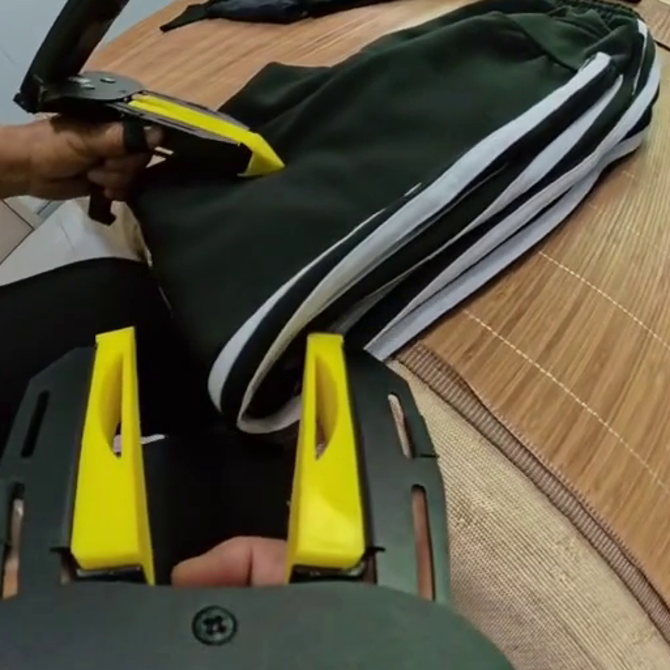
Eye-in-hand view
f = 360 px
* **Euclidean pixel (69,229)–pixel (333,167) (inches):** 63
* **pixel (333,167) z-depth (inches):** 9
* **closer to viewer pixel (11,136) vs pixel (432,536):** pixel (432,536)
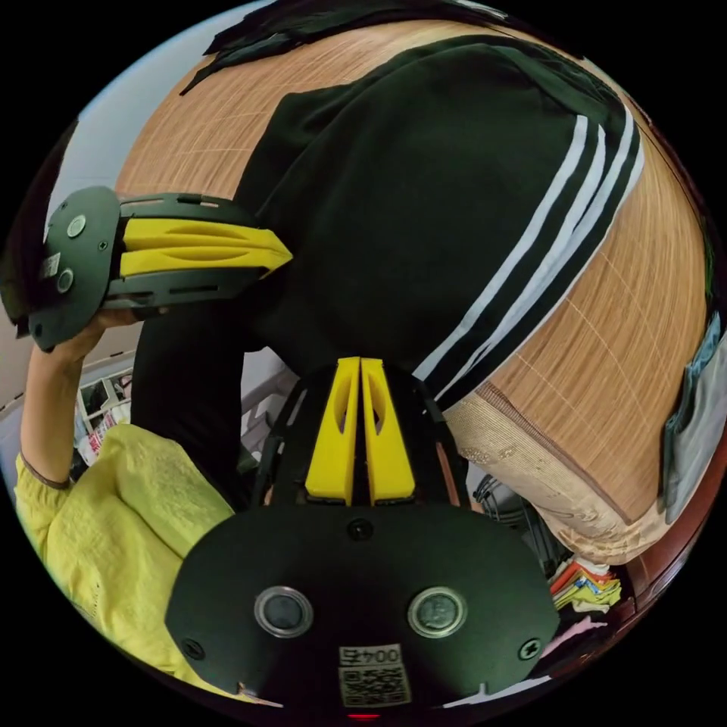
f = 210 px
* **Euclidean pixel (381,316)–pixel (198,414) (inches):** 11
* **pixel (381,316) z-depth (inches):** 5
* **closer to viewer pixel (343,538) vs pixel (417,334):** pixel (343,538)
